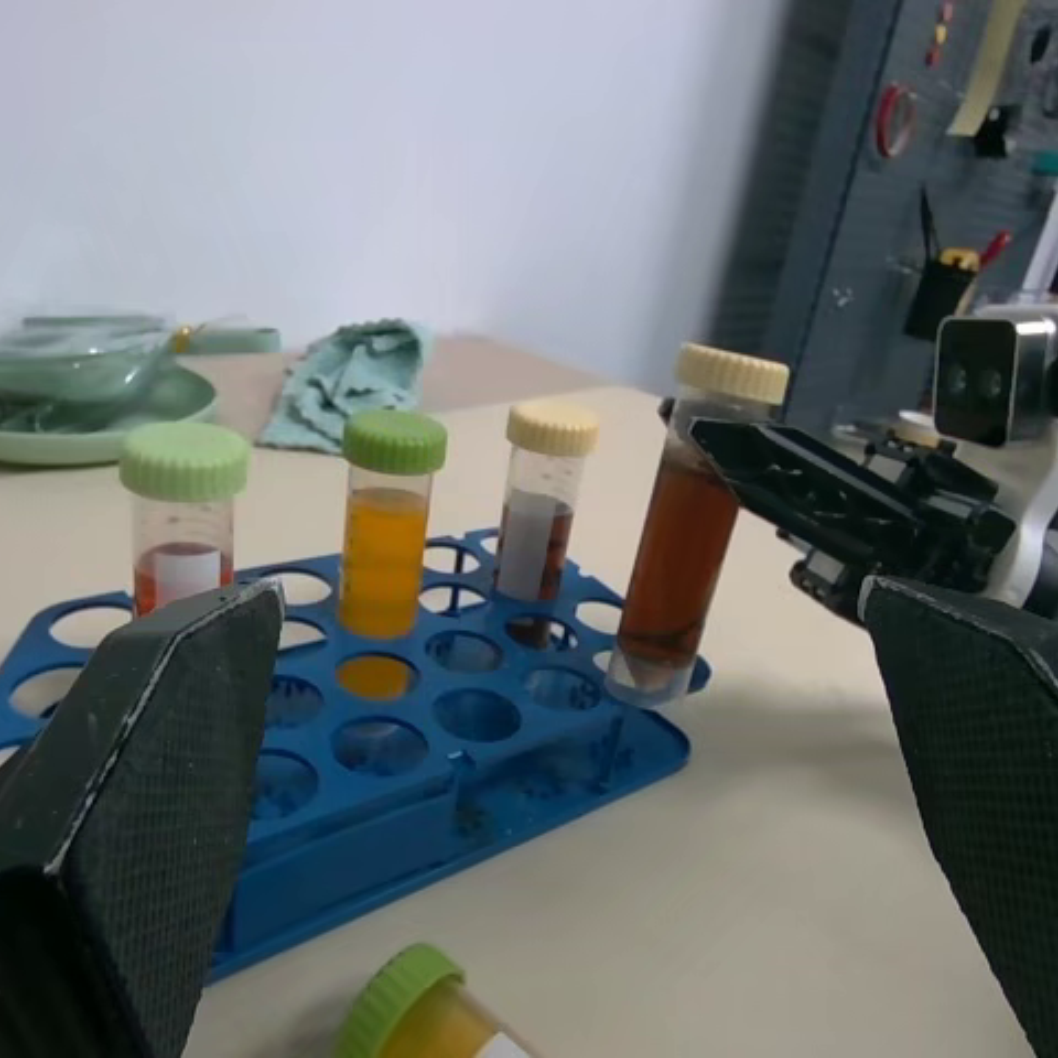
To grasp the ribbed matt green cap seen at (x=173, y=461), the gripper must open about 3.4 centimetres.
